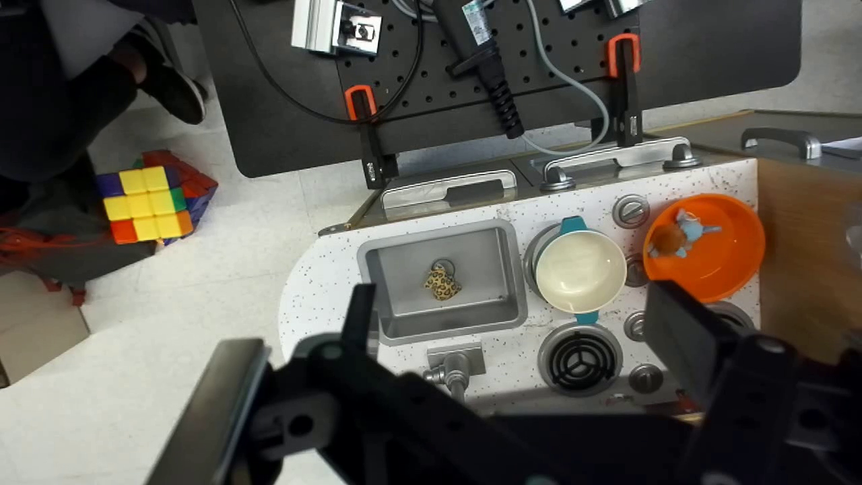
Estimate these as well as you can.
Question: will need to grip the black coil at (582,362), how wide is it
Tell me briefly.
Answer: About 107 mm across.

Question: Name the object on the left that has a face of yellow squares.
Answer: A puzzle cube

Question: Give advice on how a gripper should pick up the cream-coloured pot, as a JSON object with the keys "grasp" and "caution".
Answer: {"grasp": "Close the jaws on one of the teal handles and lift straight up", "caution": "Keep it level and avoid bumping the neighbouring bowl"}

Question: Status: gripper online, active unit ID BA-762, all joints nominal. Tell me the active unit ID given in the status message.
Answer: The active unit ID is BA-762.

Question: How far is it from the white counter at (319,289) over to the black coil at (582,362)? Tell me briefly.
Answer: Around 457 mm, point to point.

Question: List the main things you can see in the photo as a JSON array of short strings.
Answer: ["sink", "faucet", "pot", "orange bowl", "stove burner", "stove knobs", "puzzle cube", "clamps", "cables", "shoe"]

